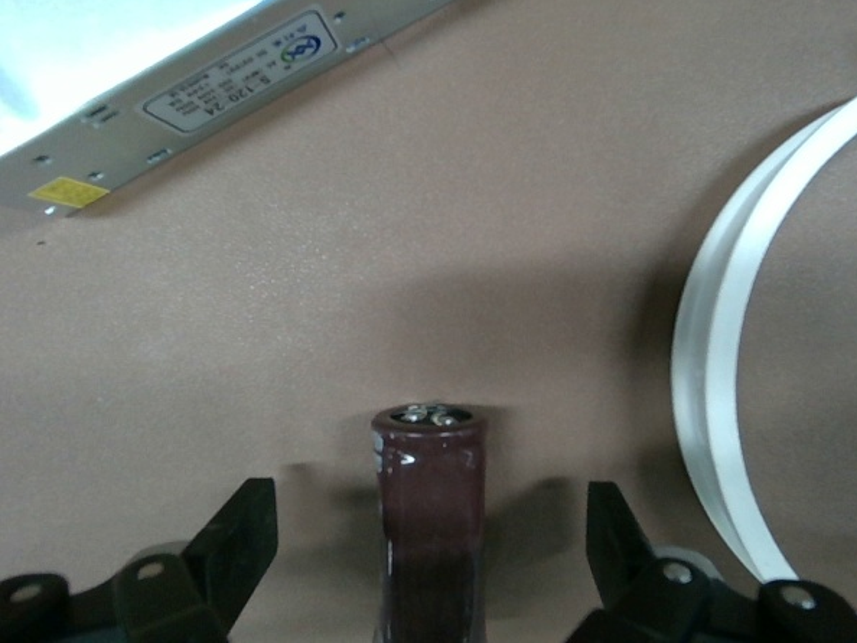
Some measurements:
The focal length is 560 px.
How far would my fingertips travel in a straight line to get to the brown electrolytic capacitor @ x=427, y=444?
a: 3.6 inches
b: 7.3 inches
c: 15.0 inches
d: 1.8 inches

d: 1.8 inches

